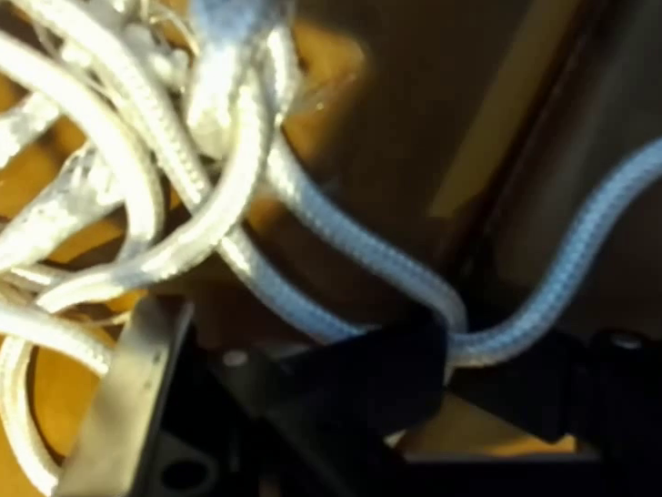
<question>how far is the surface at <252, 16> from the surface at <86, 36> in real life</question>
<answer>about 3.0 centimeters</answer>
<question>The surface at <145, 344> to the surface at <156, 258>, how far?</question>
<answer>about 2.4 centimeters</answer>
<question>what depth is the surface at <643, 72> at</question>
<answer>about 12.7 centimeters</answer>
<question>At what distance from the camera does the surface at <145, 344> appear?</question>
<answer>about 11.6 centimeters</answer>
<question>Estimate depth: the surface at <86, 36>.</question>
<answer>about 11.8 centimeters</answer>
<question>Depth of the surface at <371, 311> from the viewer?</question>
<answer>about 15.6 centimeters</answer>
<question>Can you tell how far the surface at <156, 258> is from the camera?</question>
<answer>about 13.5 centimeters</answer>
